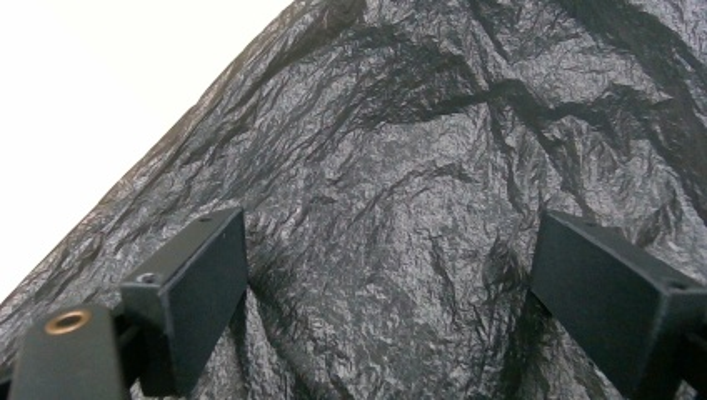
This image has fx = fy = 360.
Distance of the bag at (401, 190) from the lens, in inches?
4.4

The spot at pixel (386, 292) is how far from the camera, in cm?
9.9

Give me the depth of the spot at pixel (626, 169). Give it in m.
0.112

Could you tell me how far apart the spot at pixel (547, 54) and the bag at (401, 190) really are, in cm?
9.1

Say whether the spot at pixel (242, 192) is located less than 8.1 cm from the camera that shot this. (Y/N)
N

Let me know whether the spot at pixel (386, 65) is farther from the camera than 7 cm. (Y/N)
Y

